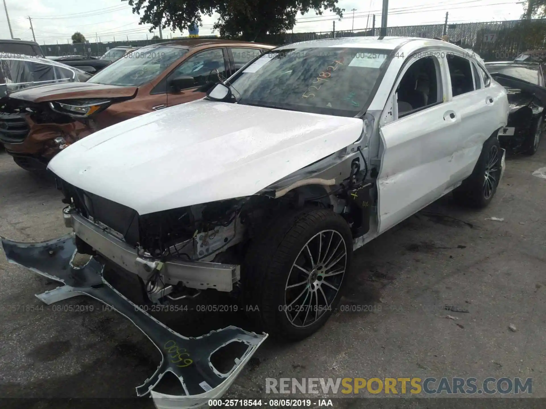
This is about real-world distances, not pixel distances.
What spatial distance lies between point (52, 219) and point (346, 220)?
3.37 m

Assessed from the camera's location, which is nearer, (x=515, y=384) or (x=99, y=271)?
(x=515, y=384)

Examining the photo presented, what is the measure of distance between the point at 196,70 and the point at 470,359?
4.72m

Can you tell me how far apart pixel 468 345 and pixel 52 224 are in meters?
4.13

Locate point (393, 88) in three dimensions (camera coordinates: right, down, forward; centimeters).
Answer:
(90, -87, 307)

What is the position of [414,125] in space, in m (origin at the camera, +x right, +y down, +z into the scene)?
(1.11, -0.62, 3.22)

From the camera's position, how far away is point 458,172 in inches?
157

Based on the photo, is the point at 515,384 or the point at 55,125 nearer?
the point at 515,384

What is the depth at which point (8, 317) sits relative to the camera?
2947 millimetres

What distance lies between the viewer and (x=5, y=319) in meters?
2.92

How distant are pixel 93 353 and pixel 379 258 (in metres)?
2.51

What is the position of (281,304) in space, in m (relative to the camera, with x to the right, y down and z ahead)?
(0.05, 0.60, 2.44)

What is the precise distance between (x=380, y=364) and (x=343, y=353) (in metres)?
0.24

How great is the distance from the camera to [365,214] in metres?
2.95

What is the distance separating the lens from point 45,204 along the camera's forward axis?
504 cm

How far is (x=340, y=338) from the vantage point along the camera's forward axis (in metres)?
2.77

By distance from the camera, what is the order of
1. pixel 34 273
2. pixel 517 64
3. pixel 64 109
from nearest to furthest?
pixel 34 273 < pixel 64 109 < pixel 517 64

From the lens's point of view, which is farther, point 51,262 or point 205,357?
point 51,262

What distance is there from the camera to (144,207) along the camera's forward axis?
2031mm

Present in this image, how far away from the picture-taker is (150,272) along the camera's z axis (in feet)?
6.99

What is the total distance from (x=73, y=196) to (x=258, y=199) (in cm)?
128

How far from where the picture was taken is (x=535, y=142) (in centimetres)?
722

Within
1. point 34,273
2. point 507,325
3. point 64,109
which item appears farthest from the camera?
point 64,109
